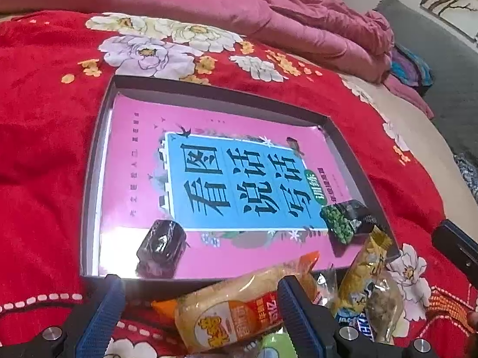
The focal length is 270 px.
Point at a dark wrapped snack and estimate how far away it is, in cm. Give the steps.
Location: (161, 244)
Endpoints: (141, 242), (180, 259)
Size in pixels = √((180 - 141)² + (259 - 242)²) = 43 px
Physical size ≈ 2.8 cm
Distance = focal length · physical size / size in pixels = 270 · 2.8 / 43 = 17.6 cm
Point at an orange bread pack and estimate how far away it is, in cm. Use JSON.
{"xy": [231, 318], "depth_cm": 14.4}
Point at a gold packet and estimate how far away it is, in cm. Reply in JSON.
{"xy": [366, 272], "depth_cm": 17.4}
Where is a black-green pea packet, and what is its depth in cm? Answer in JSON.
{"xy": [344, 220], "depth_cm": 24.6}
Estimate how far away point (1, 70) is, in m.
0.25
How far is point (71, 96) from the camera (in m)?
0.26
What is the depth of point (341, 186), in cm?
30.7
